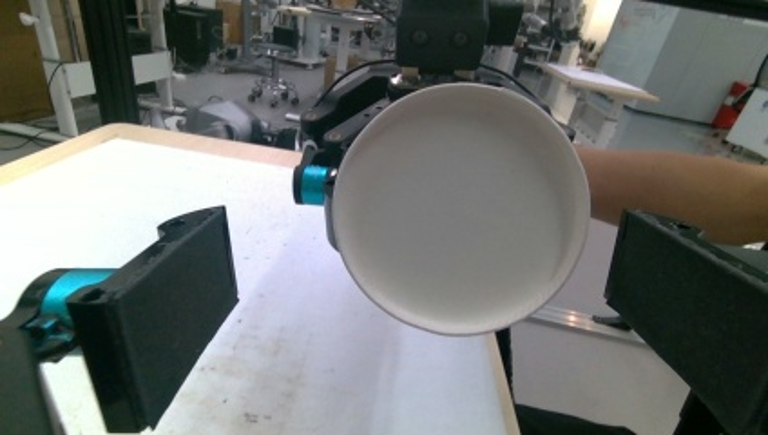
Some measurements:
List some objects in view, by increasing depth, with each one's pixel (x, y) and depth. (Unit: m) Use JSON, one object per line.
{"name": "white table", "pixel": [301, 350], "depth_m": 0.290}
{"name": "white table", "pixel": [598, 125], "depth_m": 3.281}
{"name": "office chair", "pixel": [283, 40], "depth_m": 3.851}
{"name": "red container", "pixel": [727, 115], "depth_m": 4.222}

